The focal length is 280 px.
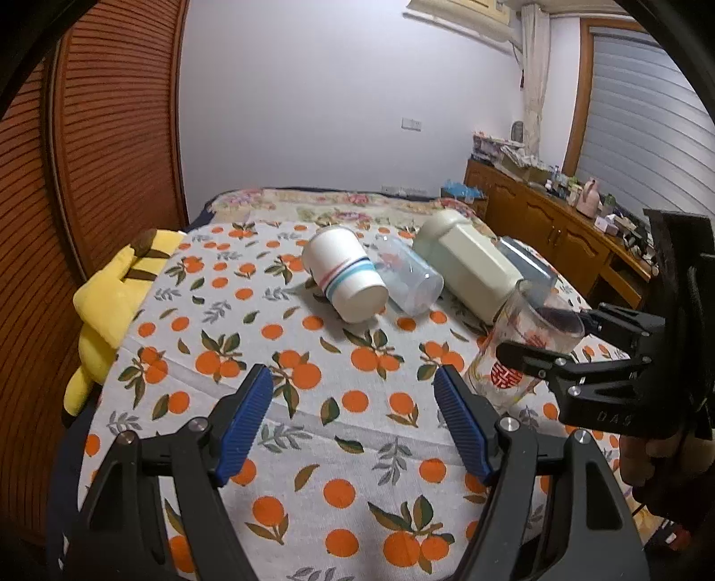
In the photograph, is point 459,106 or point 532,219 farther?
point 459,106

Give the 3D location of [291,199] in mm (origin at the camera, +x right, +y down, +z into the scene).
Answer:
(-304, -466, 1232)

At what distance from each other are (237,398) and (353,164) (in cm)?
220.2

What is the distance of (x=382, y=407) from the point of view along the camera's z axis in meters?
0.202

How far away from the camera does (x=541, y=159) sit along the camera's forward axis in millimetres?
1641

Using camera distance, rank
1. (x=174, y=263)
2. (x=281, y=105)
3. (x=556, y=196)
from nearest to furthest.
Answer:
(x=174, y=263)
(x=556, y=196)
(x=281, y=105)

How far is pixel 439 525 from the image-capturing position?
0.422 feet

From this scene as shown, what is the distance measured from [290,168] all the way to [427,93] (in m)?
1.263

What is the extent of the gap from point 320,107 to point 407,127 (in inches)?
27.59

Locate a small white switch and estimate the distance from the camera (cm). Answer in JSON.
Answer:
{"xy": [411, 124], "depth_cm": 183.8}

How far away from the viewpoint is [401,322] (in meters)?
0.282

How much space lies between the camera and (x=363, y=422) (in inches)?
7.50

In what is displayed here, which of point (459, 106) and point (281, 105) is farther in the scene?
point (459, 106)

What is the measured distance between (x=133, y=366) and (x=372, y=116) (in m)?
2.159

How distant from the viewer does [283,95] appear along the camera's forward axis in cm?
154.7

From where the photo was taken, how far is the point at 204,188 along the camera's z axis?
186.5 centimetres

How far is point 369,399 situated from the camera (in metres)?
0.207

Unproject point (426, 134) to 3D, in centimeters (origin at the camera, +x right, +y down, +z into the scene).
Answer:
(58.6, -132.9, 190.8)
